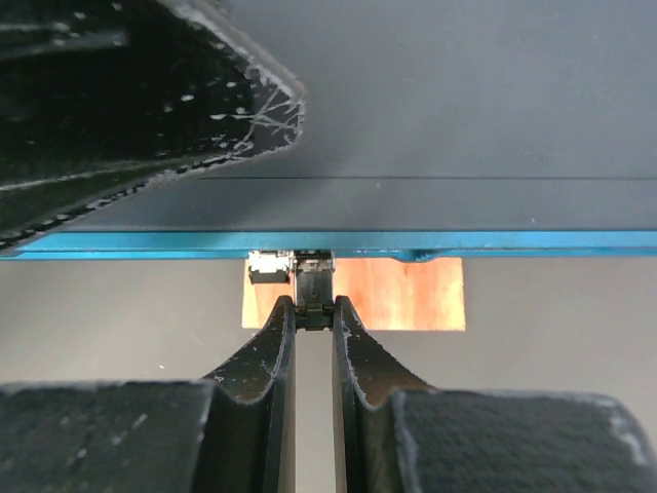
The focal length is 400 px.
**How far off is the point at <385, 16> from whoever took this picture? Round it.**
Roughly 13 cm.

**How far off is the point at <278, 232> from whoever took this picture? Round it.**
Roughly 11 cm.

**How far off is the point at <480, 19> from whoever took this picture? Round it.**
Roughly 13 cm.

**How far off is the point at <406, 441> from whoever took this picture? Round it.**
Roughly 4 cm.

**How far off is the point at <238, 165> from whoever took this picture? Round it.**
Roughly 12 cm.

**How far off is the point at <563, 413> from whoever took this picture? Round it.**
Roughly 3 cm.

